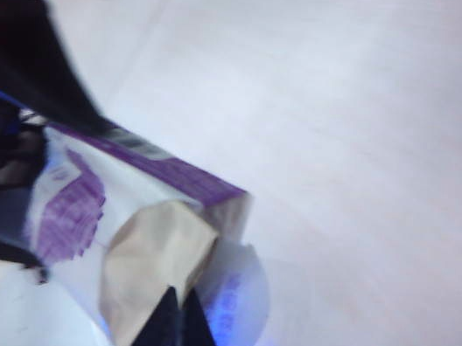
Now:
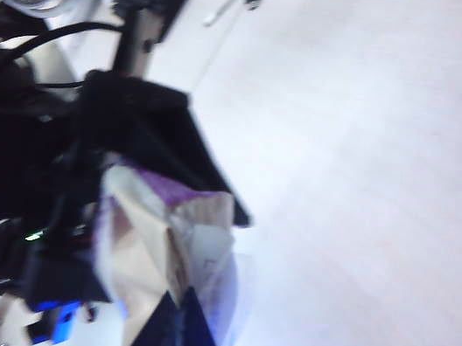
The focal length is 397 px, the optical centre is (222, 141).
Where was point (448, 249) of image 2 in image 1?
[393, 181]
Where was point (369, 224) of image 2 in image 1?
[318, 162]
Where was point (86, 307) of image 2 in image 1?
[37, 269]
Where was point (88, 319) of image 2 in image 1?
[40, 280]
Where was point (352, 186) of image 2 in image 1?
[301, 126]
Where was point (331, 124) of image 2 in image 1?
[282, 66]
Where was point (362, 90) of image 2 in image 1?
[313, 29]
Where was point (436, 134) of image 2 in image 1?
[384, 68]
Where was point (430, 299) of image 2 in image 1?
[375, 230]
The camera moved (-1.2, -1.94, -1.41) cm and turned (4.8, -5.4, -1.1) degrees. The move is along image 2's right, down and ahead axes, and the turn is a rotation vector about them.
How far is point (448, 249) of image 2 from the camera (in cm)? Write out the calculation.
Same point in image 1: (393, 181)
Lens distortion: small
Without the rotation = (393, 181) rotated by (-4.8, 5.4, 1.1) degrees = (441, 222)
Shift in y = 222 − 249 = -27 px
Pixels from centre = 222 − 141 = 81 px
Depth = (focal length × move down − pixels from centre × move ahead) ÷ shift = (397 × (-1.94) − 81 × (-1.41)) ÷ (-27) = (-770.18 − (-114.21)) ÷ (-27) = -655.97 ÷ (-27) = 24.3 cm
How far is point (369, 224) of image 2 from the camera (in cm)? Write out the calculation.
Same point in image 1: (318, 162)
Lens distortion: small
Without the rotation = (318, 162) rotated by (-4.8, 5.4, 1.1) degrees = (359, 199)
Shift in y = 199 − 224 = -25 px
Pixels from centre = 199 − 141 = 58 px
Depth = (focal length × move down − pixels from centre × move ahead) ÷ shift = (397 × (-1.94) − 58 × (-1.41)) ÷ (-25) = (-770.18 − (-81.78)) ÷ (-25) = -688.4 ÷ (-25) = 27.5 cm
